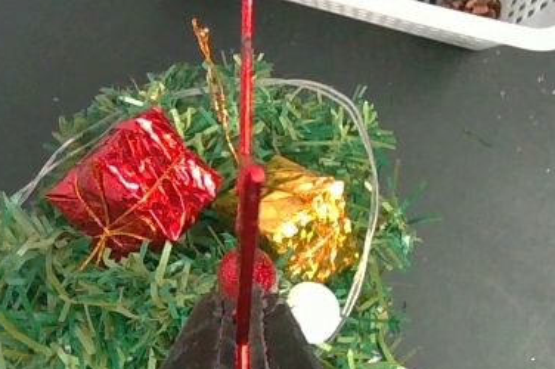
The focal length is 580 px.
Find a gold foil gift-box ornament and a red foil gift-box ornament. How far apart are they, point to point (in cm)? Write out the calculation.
Gold foil gift-box ornament: at (304, 222), depth: about 17.5 cm
Red foil gift-box ornament: at (140, 188), depth: about 15.8 cm
Gap across the image: about 4.8 cm
Depth gap = 17.5 - 15.8 = 1.7 cm
Distance = sqrt(gap across the image^2 + depth gap^2) = sqrt(4.8^2 + 1.7^2) = 5.1 cm
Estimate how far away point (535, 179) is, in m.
0.423
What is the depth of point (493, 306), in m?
0.404
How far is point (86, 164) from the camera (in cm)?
15.8
